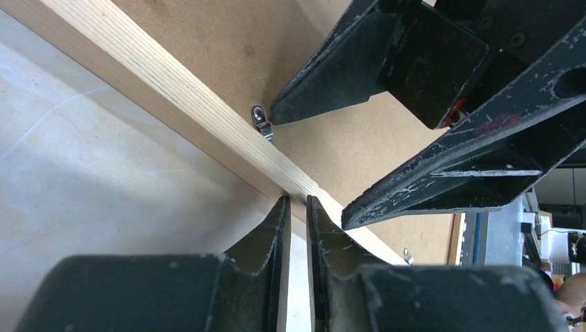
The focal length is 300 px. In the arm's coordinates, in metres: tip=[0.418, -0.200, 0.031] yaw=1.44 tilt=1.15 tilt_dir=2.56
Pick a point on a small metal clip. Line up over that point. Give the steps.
Small metal clip: at (263, 124)
Where the gripper would land: (297, 204)
Offset right in the picture ≈ -0.019 m
Offset up in the picture ≈ 0.038 m
Picture right, in the arm's axes = (cos(yaw), sin(yaw)) = (cos(1.44), sin(1.44)) = (0.130, 0.991)
Picture up, in the arm's axes = (-sin(yaw), cos(yaw)) = (-0.991, 0.130)
Move = offset right * picture right + offset up * picture up = -0.019 * (0.130, 0.991) + 0.038 * (-0.991, 0.130) = (-0.040, -0.014) m
Target = tip + move = (0.418, -0.200) + (-0.040, -0.014) = (0.378, -0.214) m
Distance to move = sqrt((-0.040)^2 + (-0.014)^2) = 0.042 m
Lined up before the move (within 0.02 m)? 0.042 >= 0.02, so no
